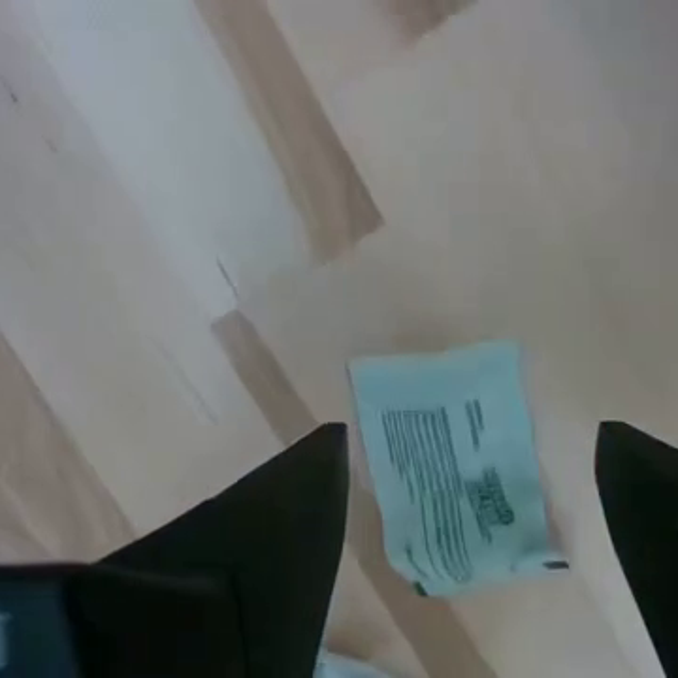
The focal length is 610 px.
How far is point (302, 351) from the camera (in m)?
0.121
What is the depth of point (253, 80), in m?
0.110
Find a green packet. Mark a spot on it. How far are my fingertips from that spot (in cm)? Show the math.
Where the fingertips would meet: at (479, 453), depth: about 11.0 cm
Green packet: at (441, 402), depth: about 11.9 cm
Forward = object depth - fingertip depth = 11.9 - 11.0 = 0.9 cm
Right of the fingertips: about -0.6 cm
Down from the fingertips: about -0.8 cm
Total distance = sqrt(forward^2 + right^2 + down^2) = sqrt(0.9^2 + (-0.6)^2 + (-0.8)^2) = 1.3 cm
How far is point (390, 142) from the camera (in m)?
0.110
